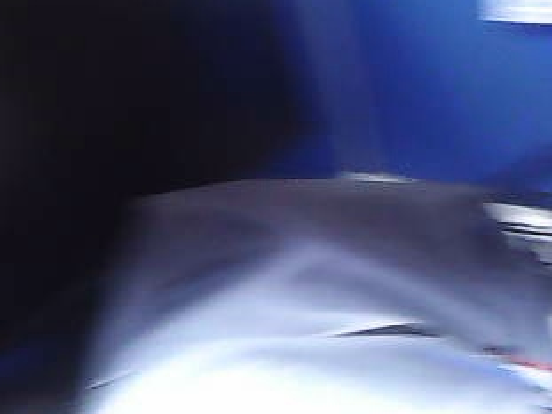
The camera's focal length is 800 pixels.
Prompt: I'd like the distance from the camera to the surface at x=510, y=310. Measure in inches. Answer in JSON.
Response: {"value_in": 24.2}

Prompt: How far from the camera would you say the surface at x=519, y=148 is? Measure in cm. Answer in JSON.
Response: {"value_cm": 97.6}

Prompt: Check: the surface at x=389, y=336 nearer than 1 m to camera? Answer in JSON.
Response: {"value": true}

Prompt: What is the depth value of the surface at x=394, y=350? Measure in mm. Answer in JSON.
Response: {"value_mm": 547}

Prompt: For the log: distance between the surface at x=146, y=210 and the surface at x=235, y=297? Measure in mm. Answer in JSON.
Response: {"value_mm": 156}

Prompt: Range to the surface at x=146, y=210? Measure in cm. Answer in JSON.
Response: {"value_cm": 69.8}

